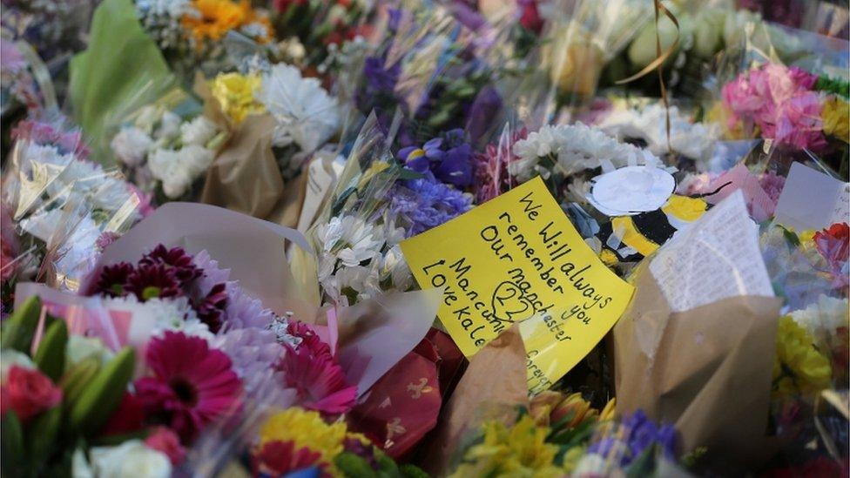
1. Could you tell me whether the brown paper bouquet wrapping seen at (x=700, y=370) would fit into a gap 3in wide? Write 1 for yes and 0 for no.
0
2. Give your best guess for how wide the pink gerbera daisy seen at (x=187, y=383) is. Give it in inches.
Approximately 3.2in
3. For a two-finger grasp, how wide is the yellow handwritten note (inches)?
Approximately 6.8in
